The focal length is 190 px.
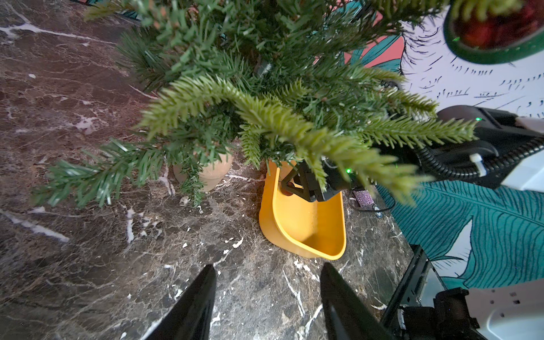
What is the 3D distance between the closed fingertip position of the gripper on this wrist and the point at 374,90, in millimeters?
148

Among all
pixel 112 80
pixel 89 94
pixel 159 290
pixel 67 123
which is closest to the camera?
pixel 159 290

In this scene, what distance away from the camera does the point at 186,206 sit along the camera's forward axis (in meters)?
0.281

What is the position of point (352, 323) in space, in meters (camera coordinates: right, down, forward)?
(0.028, 0.048, 0.062)

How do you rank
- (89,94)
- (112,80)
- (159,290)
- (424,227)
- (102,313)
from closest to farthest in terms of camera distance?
1. (102,313)
2. (159,290)
3. (89,94)
4. (112,80)
5. (424,227)

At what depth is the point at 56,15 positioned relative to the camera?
0.996 feet

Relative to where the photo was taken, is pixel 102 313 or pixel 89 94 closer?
pixel 102 313

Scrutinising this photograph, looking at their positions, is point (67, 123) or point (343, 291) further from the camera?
point (67, 123)

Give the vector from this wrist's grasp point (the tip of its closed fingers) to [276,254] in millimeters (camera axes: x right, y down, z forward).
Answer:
(16, 93, 232)

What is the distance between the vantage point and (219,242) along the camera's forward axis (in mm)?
284

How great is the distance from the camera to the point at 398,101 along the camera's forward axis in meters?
0.145

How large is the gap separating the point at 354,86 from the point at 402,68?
2.108ft

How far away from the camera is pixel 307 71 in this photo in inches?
5.78

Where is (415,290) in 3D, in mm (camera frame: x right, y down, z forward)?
(388, 307, 496)

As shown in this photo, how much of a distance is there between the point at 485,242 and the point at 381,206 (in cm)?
26.0

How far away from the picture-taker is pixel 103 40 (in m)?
0.331

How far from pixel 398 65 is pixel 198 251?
76.5cm

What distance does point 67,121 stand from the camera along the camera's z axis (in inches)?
9.69

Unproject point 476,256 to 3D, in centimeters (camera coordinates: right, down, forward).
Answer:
(59.7, 24.5, 54.2)

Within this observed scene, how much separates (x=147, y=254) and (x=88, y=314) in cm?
6.5

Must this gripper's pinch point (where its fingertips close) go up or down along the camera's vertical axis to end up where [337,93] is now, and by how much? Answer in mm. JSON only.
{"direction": "up", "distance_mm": 104}

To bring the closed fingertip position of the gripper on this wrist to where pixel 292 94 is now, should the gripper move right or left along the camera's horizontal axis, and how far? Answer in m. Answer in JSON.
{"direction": "right", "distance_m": 0.019}

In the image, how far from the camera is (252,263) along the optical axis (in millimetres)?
297

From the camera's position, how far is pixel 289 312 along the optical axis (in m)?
0.295

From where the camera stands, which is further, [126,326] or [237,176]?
[237,176]

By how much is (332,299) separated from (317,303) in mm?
309

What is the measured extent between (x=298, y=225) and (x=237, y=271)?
0.150 meters
